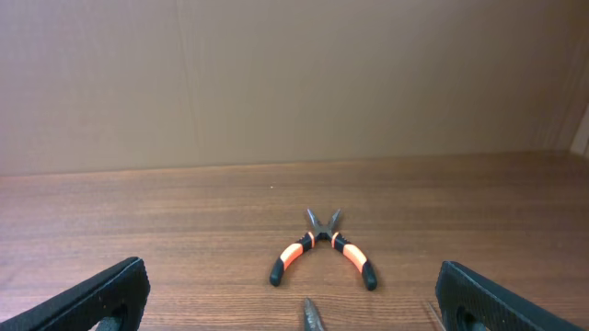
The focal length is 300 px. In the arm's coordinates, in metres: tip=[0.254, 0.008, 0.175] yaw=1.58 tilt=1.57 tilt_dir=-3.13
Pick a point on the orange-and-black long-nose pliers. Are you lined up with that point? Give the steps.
Orange-and-black long-nose pliers: at (324, 233)
Spot straight below the gripper: below the picture
Error right in the picture ≈ 0.030 m
Error up in the picture ≈ 0.253 m
Picture right, in the arm's axes = (cos(yaw), sin(yaw)) = (cos(1.58), sin(1.58)) = (-0.009, 1.000)
Picture up, in the arm's axes = (-sin(yaw), cos(yaw)) = (-1.000, -0.009)
Move = error right × picture right + error up × picture up = 0.030 × (-0.009, 1.000) + 0.253 × (-1.000, -0.009) = (-0.253, 0.028) m
New position = tip + move = (0.254, 0.008) + (-0.253, 0.028) = (0.001, 0.036) m
Distance to move = √((-0.253)² + 0.028²) = 0.255 m
Lined up (within 0.02 m)? 0.255 ≥ 0.02, so no
